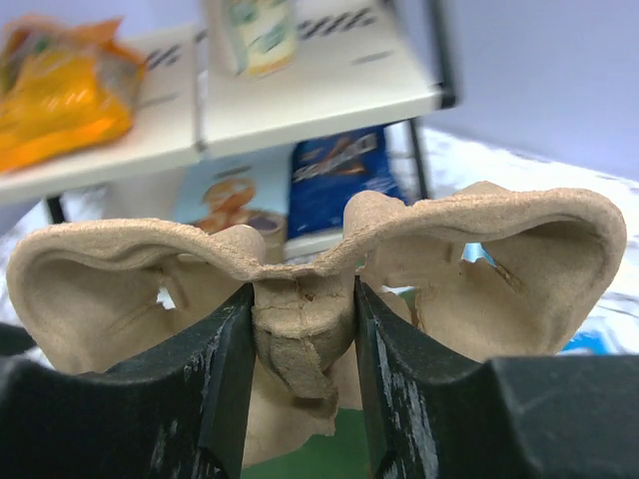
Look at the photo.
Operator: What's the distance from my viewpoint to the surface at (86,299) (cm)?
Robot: The distance between the lens and the surface at (86,299) is 14.2 cm.
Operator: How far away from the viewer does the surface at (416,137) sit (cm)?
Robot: Along the camera's viewing axis, the surface at (416,137) is 53.4 cm out.
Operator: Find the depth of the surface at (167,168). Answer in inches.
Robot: The camera sees the surface at (167,168) at a depth of 15.1 in.
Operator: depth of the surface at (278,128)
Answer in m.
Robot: From the lens, the surface at (278,128) is about 0.376 m away.
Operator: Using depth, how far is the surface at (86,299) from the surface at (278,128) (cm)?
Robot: The real-world distance between the surface at (86,299) and the surface at (278,128) is approximately 27.1 cm.
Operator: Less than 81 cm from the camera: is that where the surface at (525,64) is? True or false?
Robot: true
